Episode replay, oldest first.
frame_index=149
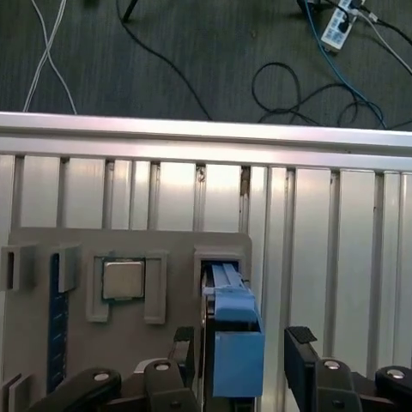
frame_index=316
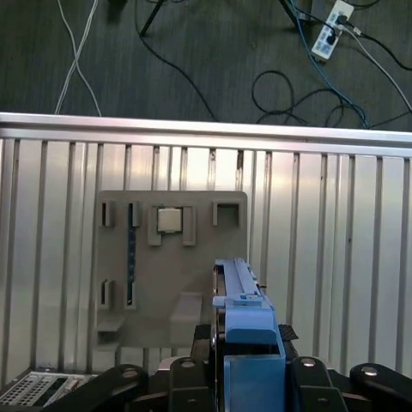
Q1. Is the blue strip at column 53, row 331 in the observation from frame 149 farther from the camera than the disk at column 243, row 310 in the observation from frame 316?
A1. yes

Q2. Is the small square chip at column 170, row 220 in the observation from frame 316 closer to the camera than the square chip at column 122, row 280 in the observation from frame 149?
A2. no

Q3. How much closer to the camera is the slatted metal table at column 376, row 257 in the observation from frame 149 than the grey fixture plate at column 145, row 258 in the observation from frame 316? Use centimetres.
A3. 16.8 cm

